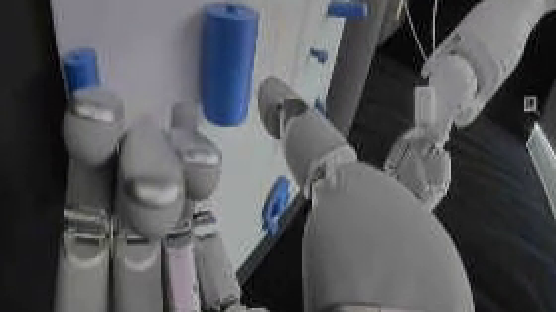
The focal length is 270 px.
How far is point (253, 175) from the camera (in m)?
0.298
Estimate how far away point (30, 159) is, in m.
0.100
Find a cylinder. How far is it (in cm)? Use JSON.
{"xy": [229, 34], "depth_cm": 13.8}
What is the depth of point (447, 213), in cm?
115.9
